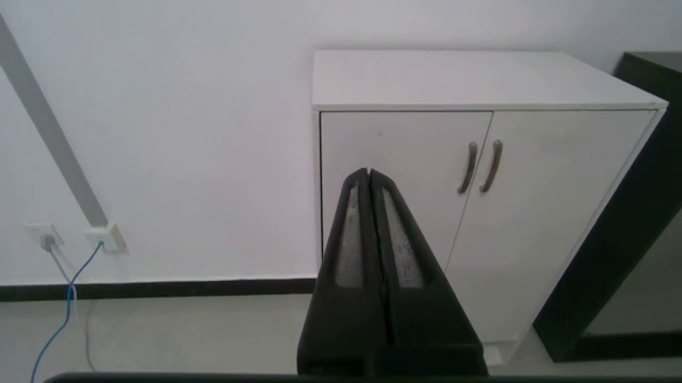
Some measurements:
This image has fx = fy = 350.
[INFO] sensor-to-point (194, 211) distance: 82.1 cm.
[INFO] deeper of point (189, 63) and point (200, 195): Point (200, 195).
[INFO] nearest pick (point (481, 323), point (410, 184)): Point (410, 184).
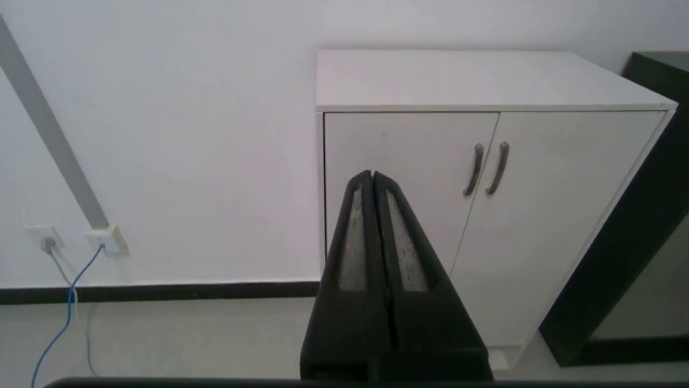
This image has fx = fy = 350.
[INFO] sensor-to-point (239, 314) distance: 96.9 cm.
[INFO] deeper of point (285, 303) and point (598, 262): Point (285, 303).
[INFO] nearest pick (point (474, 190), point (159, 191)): Point (474, 190).
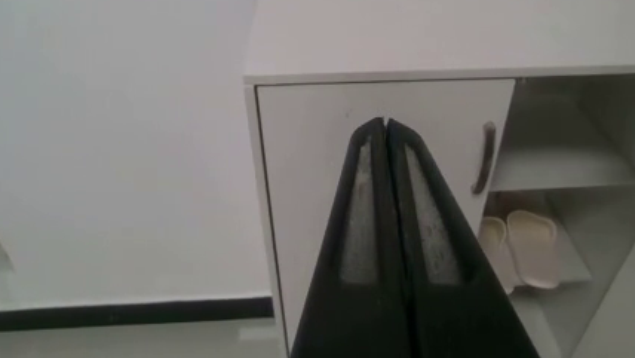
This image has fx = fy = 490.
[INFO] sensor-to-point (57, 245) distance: 86.4 cm.
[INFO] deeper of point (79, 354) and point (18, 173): Point (79, 354).
